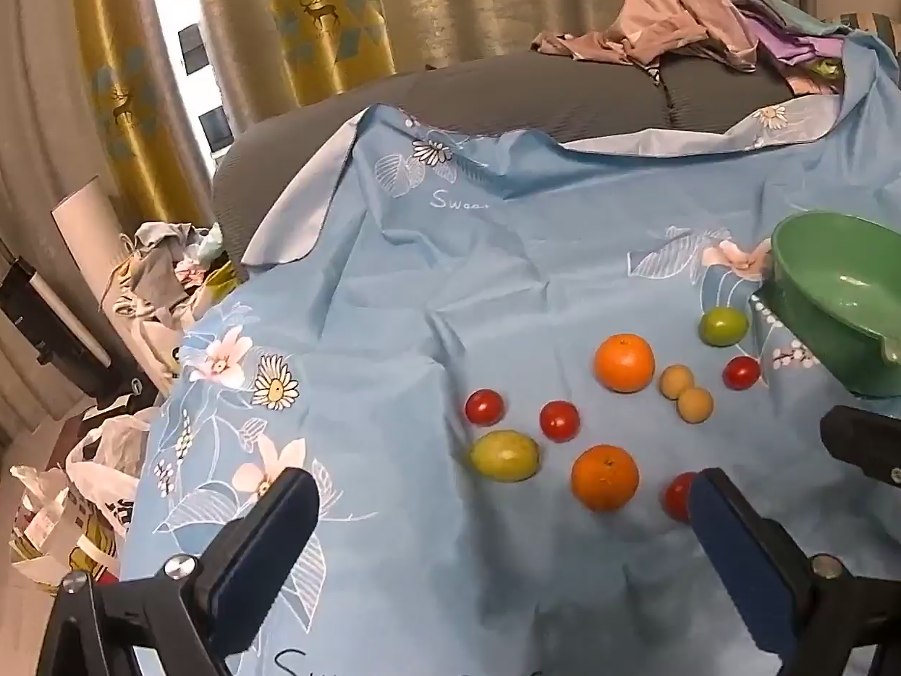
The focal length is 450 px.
which way does the green bowl near (859, 292) need to move to get to the green fruit near (501, 455)? left or right? Left.
Taking the light blue floral cloth near (464, 645) as the reference, is the red tomato near (557, 420) closer or farther from the camera's point of view? Farther.
camera-relative depth of the green bowl near (859, 292) versus the light blue floral cloth near (464, 645): closer or farther? Farther.
In the picture, is the green bowl near (859, 292) further left or further right than the red tomato near (557, 420)? Right.
Is the green fruit near (501, 455) less than 2.7 centimetres wide from edge to edge? No.
